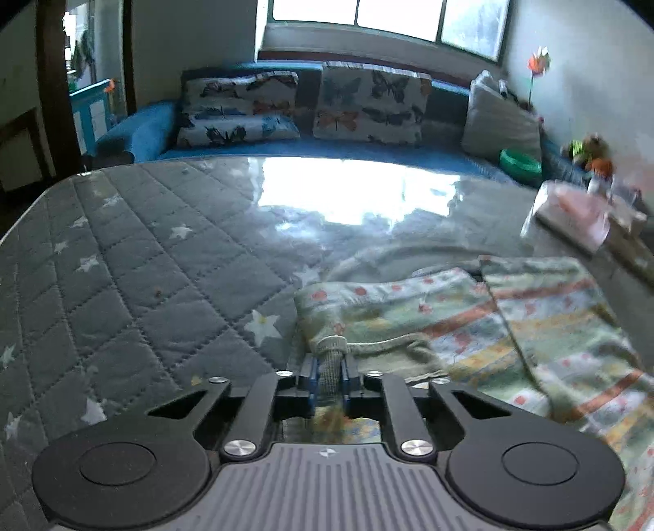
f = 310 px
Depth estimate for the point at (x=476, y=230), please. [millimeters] 321 mm
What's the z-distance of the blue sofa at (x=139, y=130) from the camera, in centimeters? 94.5 cm
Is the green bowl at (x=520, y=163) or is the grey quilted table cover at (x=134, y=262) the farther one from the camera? the green bowl
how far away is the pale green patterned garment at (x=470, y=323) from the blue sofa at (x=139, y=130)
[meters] 1.324 m
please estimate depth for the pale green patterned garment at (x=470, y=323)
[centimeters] 22.0 cm
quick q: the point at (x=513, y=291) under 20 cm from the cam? no
